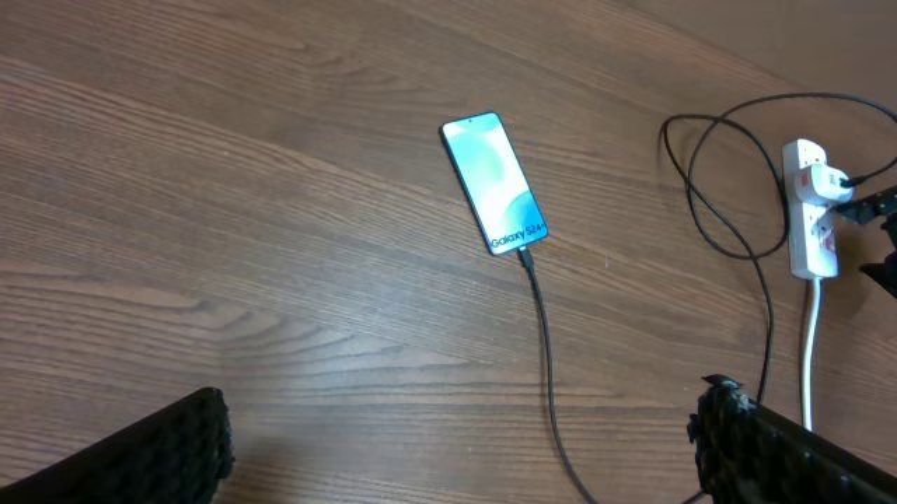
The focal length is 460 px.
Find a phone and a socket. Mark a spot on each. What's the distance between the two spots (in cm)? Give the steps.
Phone: at (474, 137), depth ≈ 50.6 cm
Socket: at (810, 238), depth ≈ 61.7 cm
Gap across the image ≈ 48.0 cm
Depth gap = 61.7 - 50.6 = 11.1 cm
Straight-line distance = √(gap across the image² + depth gap²) = √(48.0² + 11.1²) = 49.3 cm
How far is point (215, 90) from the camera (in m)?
0.438
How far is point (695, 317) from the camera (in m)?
0.558
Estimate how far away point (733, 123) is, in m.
0.658
